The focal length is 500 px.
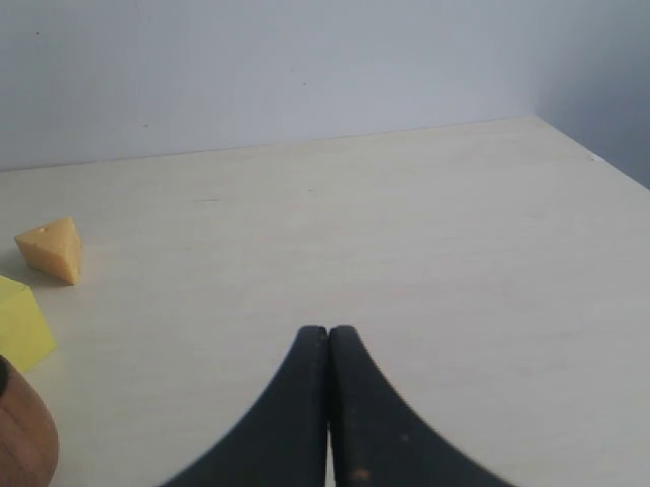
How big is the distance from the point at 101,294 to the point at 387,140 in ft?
1.331

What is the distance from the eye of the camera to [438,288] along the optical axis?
40.4cm

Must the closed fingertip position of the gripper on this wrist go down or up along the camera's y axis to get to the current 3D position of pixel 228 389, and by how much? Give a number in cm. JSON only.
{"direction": "down", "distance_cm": 7.4}

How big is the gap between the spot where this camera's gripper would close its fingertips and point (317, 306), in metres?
0.274

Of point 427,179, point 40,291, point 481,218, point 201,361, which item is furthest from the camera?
point 427,179

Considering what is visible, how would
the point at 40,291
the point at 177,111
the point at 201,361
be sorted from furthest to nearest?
the point at 177,111, the point at 40,291, the point at 201,361

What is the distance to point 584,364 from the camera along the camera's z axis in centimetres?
33.1

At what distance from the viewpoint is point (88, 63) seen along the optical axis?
1.981 ft

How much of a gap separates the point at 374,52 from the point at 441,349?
41.7cm

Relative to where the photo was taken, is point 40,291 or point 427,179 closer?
point 40,291

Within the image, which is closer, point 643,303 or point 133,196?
point 643,303

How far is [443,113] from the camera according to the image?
68.7 centimetres

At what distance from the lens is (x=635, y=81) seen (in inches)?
27.52

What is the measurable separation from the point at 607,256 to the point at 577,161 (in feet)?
0.628

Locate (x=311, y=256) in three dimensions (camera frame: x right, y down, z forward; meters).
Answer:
(-0.011, 0.030, 0.450)

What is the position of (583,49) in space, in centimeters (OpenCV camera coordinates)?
(34.4, -23.1, 66.9)

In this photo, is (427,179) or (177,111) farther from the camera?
(177,111)

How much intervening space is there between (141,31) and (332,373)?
1.955 feet

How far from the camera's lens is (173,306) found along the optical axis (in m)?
0.399

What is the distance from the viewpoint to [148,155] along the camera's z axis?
67.0 centimetres

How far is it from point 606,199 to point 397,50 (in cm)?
30.2

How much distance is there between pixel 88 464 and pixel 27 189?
16.82 inches

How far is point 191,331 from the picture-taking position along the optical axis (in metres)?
0.374

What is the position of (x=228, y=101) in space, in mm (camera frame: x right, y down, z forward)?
(-123, -156, 644)

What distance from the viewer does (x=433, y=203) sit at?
519 millimetres

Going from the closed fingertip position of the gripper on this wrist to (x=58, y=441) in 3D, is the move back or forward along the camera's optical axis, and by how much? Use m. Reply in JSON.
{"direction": "forward", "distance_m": 0.160}

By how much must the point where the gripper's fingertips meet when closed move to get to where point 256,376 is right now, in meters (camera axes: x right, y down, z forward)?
(-0.046, 0.069, 0.214)
